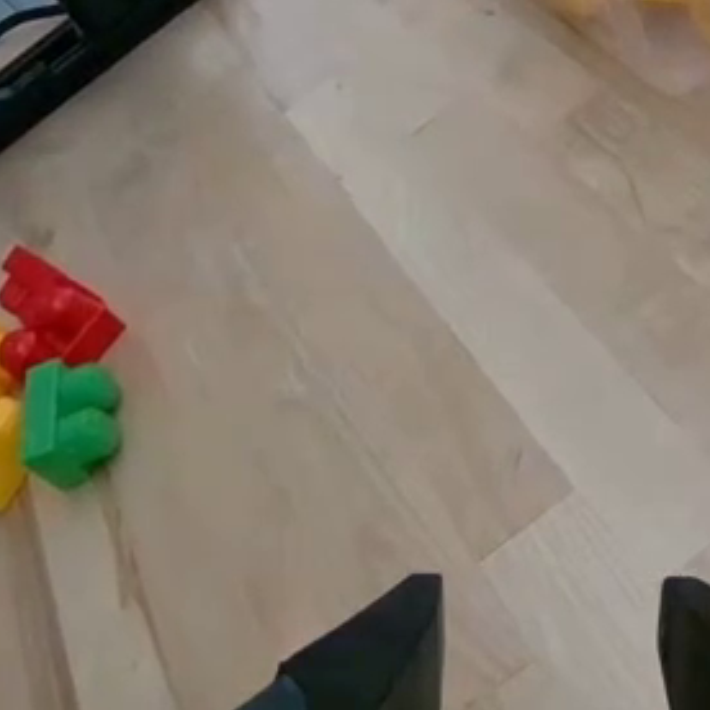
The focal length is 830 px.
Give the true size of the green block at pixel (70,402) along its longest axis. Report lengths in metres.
0.06
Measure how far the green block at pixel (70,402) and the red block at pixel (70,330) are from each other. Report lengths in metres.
0.06
